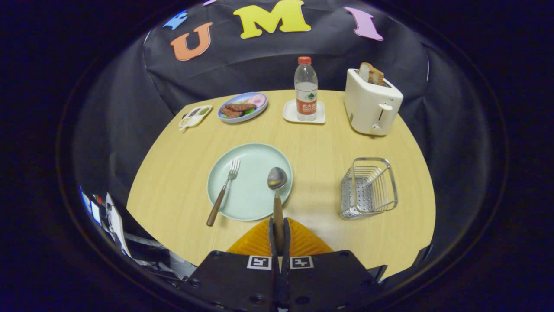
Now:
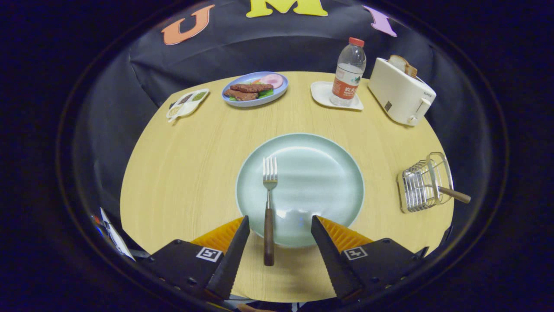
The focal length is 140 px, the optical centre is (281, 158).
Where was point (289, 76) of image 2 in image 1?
[273, 96]
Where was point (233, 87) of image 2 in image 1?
[226, 106]
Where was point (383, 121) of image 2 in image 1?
[345, 132]
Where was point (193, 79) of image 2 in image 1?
[203, 94]
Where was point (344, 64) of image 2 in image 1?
[297, 83]
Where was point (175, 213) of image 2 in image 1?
[172, 193]
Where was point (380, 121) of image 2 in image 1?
[341, 133]
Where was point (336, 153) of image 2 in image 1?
[279, 159]
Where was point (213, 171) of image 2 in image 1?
[201, 167]
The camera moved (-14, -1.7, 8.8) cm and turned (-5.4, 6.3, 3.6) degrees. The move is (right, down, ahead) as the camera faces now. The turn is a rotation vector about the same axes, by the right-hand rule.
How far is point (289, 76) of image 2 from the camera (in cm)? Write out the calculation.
In image 1: (273, 96)
Lens distortion: too large to triangulate
Depth by eye ≈ 43.1 cm
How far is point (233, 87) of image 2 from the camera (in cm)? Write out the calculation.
In image 1: (226, 106)
Lens distortion: too large to triangulate
Depth by eye ≈ 35.4 cm
